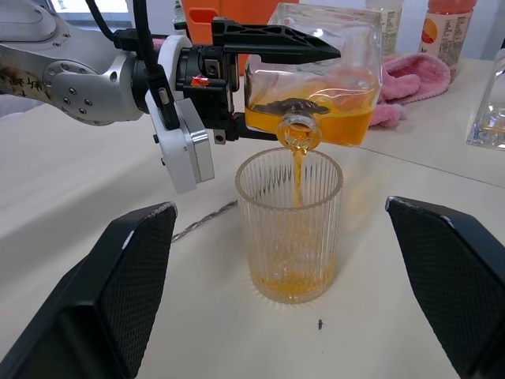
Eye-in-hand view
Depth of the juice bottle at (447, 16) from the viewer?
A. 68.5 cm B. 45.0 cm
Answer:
B.
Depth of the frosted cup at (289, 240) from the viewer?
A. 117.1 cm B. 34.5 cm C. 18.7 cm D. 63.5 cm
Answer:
C.
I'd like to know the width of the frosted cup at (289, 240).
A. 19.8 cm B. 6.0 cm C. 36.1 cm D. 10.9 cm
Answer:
B.
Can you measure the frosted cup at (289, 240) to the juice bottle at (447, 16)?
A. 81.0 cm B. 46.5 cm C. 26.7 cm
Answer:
B.
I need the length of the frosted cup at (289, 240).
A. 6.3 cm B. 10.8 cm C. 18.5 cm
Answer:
B.
